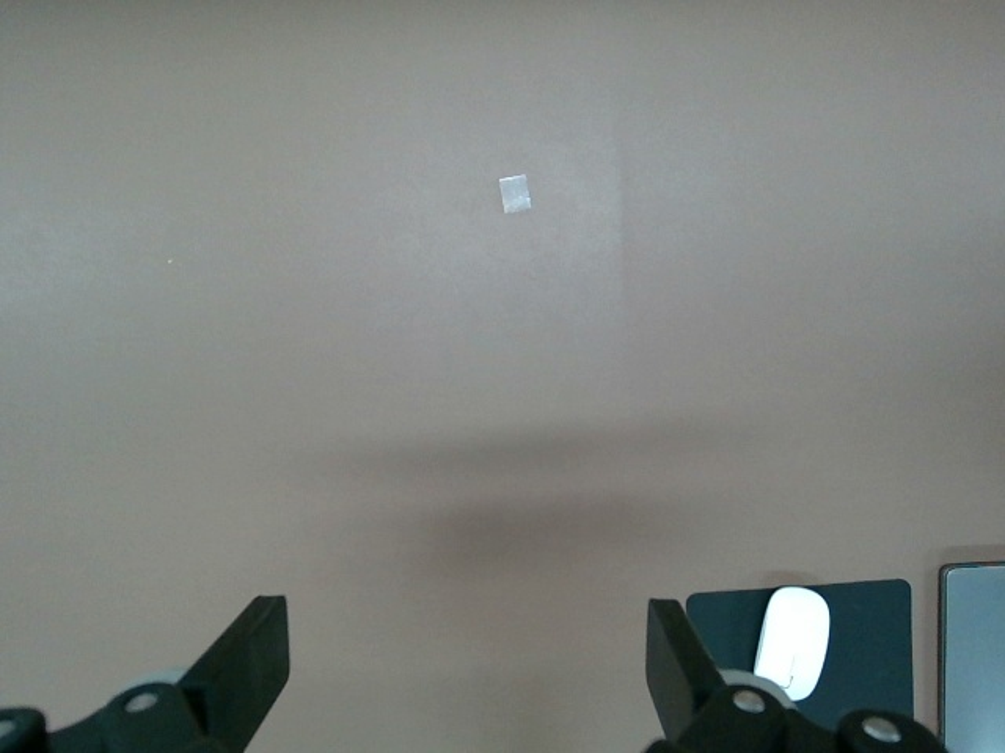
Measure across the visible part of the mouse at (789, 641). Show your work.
Real span ≈ 6.0 cm
Endpoints: (760, 636), (826, 649)
Span in the image = √((826 − 760)² + (649 − 636)²) = 67 px
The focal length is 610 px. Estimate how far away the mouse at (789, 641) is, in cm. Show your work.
Depth = focal length × real span ÷ span in the image = 610 × 6.0 ÷ 67 = 54.6 cm
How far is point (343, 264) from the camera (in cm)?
54.9
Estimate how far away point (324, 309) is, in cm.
55.6
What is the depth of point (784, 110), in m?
0.51
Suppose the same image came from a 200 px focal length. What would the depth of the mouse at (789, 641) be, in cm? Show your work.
Depth = focal length × real span ÷ span in the image = 200 × 6.0 ÷ 67 = 17.9 cm
